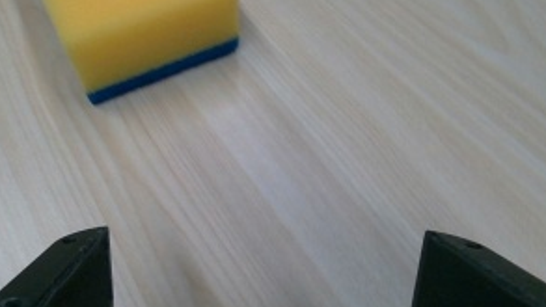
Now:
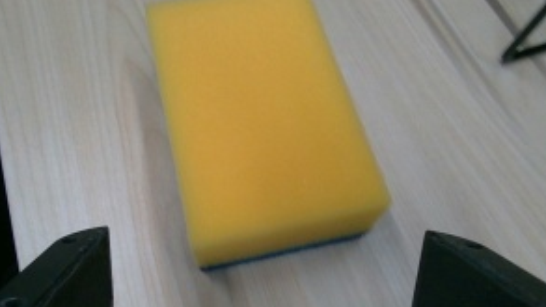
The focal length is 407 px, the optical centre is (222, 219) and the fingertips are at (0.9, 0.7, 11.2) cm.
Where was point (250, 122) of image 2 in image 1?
out of view
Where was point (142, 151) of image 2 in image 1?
[21, 24]
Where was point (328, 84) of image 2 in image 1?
out of view
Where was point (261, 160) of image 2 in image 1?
out of view
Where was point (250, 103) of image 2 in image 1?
out of view
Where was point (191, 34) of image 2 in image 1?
out of view
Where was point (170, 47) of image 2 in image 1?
out of view
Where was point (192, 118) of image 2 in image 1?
out of view
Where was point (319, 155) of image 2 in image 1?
out of view
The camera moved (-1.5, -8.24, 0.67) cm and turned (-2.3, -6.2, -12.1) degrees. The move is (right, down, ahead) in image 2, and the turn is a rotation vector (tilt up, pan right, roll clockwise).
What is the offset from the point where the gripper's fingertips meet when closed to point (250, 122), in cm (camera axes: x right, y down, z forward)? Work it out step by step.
Same point in image 1: out of view, so can't triangulate
Estimated depth ≈ 14.6 cm
Right of the camera = (x - centre x) · depth / focal length = (250 - 222) · 14.6 / 407 = 1.0 cm
Down from the camera = (y - centre y) · depth / focal length = (122 - 219) · 14.6 / 407 = -3.5 cm
From the fingertips = (right, down, depth) - fingertips = (1.0, -3.5, 14.6) - (0.9, 0.7, 11.2) = (0.1, -4.2, 3.4) cm
Between the fingers? no
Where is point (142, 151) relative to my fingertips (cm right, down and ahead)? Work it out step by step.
Same point in image 1: (21, 24)
Lens distortion: small
With the camera's turn undone = (21, 24) rotated by (2.3, 6.2, 12.1) degrees = (114, -21)
Disparity in y = -21 - 151 = -172 px
Pixels from centre = -21 - 219 = -240 px
Depth = (focal length · move down - pixels from centre · move ahead) / disparity = (407 · (-8.24) - (-240) · 0.67) / (-172) = (-3353.68 - (-160.8)) / (-172) = -3192.88 / (-172) = 18.6 cm
Right of the camera = (x - centre x) · depth / focal length = (142 - 222) · 18.6 / 407 = -3.7 cm
Down from the camera = (y - centre y) · depth / focal length = (151 - 219) · 18.6 / 407 = -3.1 cm
From the fingertips = (right, down, depth) - fingertips = (-3.7, -3.1, 18.6) - (0.9, 0.7, 11.2) = (-4.6, -3.8, 7.4) cm
Between the fingers? no
